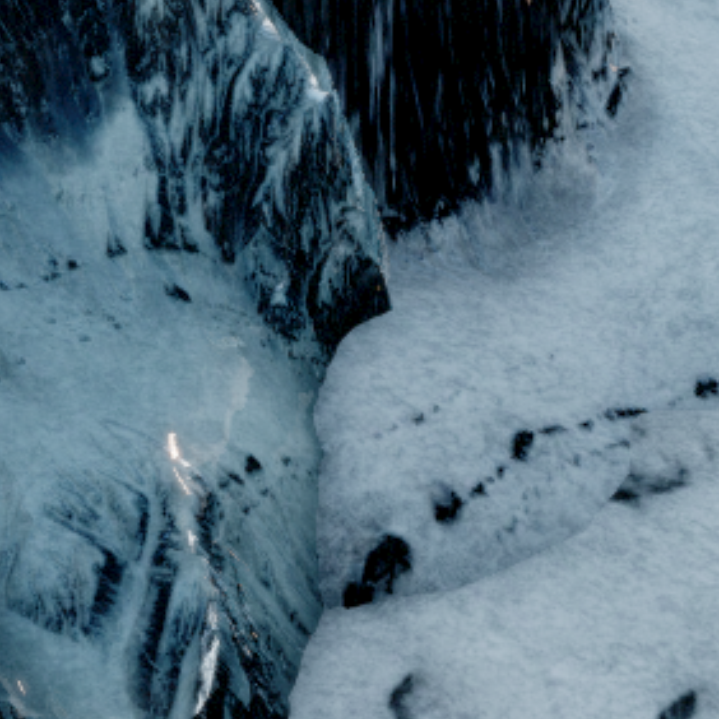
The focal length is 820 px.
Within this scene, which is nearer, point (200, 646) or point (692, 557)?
point (200, 646)

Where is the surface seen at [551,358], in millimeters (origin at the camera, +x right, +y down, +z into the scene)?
(1253, 9, 5137)

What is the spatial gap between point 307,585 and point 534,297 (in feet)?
8.54

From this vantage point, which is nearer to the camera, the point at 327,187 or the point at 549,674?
the point at 549,674

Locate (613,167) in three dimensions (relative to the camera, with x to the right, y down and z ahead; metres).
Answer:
(2.01, -1.47, 6.34)

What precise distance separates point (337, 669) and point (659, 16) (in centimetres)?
677

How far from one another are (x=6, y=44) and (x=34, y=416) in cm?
172

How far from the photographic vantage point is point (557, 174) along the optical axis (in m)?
6.21

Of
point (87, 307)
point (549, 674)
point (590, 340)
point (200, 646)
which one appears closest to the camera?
point (200, 646)

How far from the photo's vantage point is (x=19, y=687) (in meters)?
2.99

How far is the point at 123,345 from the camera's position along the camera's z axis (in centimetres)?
388

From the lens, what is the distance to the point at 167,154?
4.22 m

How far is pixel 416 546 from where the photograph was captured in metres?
4.16

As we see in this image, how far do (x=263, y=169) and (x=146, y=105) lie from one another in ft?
1.92

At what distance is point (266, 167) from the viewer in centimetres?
429

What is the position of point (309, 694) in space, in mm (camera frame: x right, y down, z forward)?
(-218, 1560, 3689)

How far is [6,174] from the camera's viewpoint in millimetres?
4024

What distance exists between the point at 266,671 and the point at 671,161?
16.4 ft

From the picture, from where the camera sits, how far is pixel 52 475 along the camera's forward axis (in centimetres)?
339

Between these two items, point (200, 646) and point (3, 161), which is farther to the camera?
point (3, 161)

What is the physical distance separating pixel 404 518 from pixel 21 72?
8.88 ft

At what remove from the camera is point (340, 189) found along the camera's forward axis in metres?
4.63

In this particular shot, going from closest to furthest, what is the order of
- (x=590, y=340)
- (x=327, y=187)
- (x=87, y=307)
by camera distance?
(x=87, y=307) < (x=327, y=187) < (x=590, y=340)
